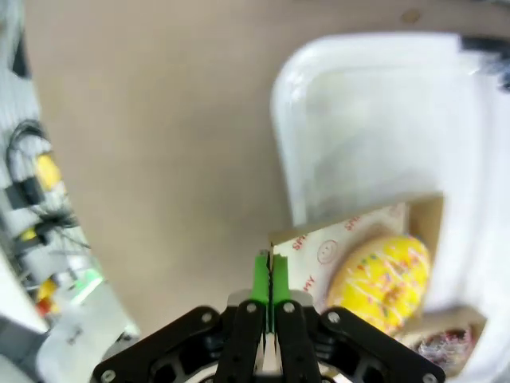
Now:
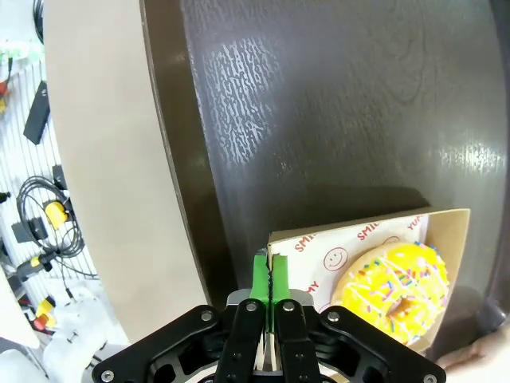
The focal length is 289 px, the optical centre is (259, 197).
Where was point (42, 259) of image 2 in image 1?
[39, 230]
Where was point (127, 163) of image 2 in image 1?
[133, 60]
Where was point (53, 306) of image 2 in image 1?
[58, 287]
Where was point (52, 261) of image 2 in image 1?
[52, 231]
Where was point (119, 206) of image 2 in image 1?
[121, 141]
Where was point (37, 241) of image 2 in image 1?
[33, 207]
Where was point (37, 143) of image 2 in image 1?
[22, 75]
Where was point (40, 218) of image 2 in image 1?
[33, 177]
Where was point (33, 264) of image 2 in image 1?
[28, 236]
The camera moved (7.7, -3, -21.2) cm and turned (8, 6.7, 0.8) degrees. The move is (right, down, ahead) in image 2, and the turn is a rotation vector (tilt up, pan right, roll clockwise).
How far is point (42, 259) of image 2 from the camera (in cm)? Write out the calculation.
Match in image 1: (39, 230)
Lens distortion: too large to triangulate
Estimated depth ≈ 61.8 cm
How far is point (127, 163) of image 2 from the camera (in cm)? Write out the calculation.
Match in image 1: (133, 60)
Lens distortion: too large to triangulate
Estimated depth ≈ 41.6 cm
